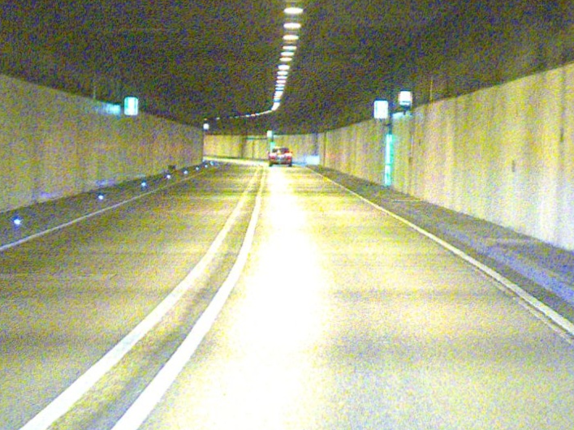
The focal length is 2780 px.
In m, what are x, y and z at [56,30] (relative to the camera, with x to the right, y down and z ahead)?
(-5.05, -4.03, 61.40)

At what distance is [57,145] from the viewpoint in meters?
62.6

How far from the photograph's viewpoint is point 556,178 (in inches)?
1754

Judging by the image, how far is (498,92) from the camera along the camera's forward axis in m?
59.0

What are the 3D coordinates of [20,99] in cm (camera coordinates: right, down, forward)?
(-511, -221, 5395)

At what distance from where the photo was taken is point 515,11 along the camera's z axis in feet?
183

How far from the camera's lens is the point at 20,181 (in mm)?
54486

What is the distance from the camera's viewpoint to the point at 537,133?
4851cm

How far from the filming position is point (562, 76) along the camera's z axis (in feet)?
146

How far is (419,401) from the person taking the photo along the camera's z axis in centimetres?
1674

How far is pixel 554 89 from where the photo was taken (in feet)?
149

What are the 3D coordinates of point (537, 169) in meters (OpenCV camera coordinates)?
(4.34, -0.78, 48.16)
